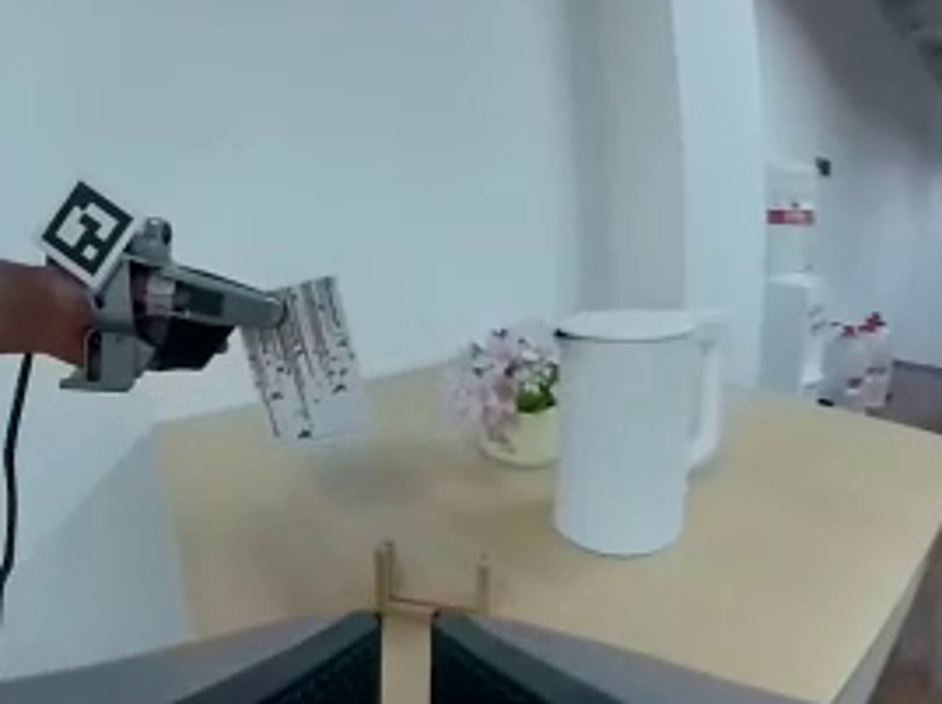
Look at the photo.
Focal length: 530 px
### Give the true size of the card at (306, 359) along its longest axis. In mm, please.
134mm

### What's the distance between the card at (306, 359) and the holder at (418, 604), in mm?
233mm

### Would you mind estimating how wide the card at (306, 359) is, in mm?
88mm

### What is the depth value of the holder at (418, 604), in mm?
436mm

